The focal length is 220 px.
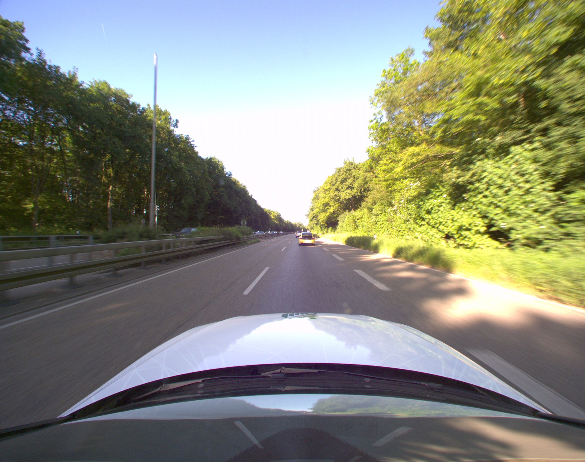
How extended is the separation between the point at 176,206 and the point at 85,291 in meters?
41.1

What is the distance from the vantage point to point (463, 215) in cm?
1100

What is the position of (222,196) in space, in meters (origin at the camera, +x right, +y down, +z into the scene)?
(-18.27, -8.02, 54.17)

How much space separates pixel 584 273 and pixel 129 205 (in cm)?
4414

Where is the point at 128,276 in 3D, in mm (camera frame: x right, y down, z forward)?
(-5545, 1538, 7243)

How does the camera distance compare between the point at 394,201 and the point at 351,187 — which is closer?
the point at 394,201

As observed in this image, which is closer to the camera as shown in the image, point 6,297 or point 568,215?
point 6,297

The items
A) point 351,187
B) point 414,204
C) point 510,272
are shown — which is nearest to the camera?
point 510,272

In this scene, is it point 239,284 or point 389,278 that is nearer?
point 239,284

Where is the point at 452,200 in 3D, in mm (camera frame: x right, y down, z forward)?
(9126, -1685, 12824)

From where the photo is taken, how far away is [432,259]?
9.38m

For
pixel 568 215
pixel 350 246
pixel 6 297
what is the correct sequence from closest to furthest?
1. pixel 6 297
2. pixel 568 215
3. pixel 350 246

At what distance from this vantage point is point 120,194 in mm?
32609

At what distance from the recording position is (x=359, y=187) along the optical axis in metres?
43.8

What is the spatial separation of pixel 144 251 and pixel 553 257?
1337cm

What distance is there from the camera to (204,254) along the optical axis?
13586mm

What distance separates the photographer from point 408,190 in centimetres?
1513

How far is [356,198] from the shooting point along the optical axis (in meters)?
47.5

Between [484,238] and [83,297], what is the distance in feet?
50.4

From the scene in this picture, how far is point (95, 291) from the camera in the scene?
5689 millimetres

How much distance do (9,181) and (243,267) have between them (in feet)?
137

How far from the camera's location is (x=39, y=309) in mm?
4389

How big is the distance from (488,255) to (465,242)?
16.4 feet
